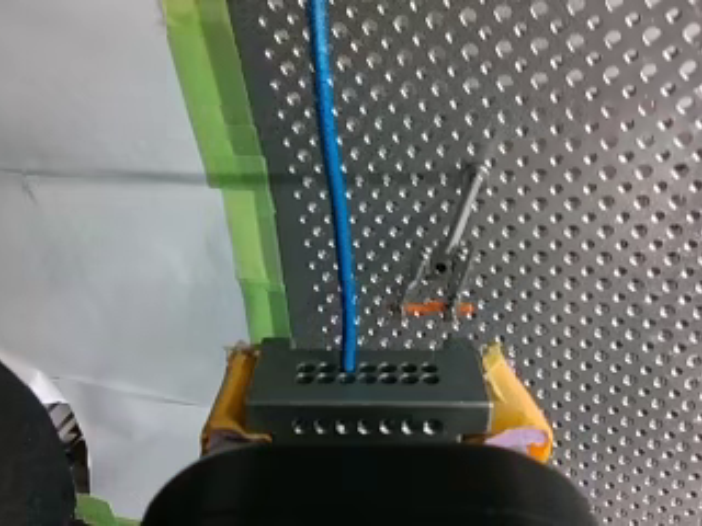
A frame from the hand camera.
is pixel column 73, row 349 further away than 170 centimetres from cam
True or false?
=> false
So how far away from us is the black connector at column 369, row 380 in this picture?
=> It's about 11.5 centimetres away.
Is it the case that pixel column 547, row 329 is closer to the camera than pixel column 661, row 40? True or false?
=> false
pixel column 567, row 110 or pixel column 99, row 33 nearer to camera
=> Pixel column 567, row 110 is the nearer one.
